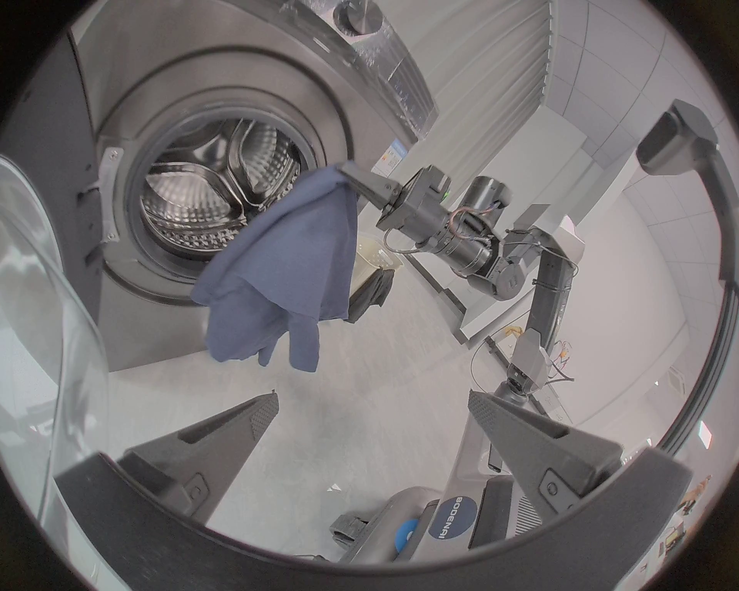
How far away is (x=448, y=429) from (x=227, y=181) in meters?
1.40

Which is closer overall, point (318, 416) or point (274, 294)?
point (274, 294)

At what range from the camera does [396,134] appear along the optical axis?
329 millimetres

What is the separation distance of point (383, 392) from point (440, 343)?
0.87 meters

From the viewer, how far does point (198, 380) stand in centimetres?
42.0

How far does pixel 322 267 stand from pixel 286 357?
21.91 inches

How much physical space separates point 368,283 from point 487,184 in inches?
25.44

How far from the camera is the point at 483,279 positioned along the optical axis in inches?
9.79

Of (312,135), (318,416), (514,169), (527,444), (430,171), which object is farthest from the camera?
(514,169)

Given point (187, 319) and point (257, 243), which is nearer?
point (257, 243)

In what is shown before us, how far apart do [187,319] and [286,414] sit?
15.22 inches

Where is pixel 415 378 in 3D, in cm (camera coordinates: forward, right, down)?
(104.3, 25.5, 46.1)

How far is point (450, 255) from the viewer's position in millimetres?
235

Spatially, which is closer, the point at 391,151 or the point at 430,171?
the point at 430,171

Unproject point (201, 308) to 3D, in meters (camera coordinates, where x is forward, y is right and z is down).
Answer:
(0.355, -0.365, 0.030)

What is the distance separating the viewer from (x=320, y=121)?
9.44 inches

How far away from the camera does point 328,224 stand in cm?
22.7

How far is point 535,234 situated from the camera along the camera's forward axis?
0.26 metres

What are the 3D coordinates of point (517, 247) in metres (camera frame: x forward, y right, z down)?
(0.255, 0.224, -0.073)

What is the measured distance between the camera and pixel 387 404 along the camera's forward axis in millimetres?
799

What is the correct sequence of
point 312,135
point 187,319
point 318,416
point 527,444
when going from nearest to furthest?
point 527,444 → point 312,135 → point 187,319 → point 318,416

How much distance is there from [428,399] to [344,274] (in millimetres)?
985

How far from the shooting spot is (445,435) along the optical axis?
854mm
